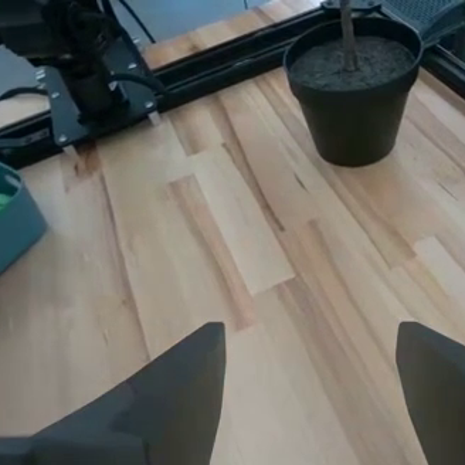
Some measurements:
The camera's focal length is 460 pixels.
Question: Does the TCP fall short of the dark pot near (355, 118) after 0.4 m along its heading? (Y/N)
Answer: N.

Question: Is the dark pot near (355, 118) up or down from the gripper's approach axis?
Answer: Up.

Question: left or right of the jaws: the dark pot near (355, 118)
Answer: right

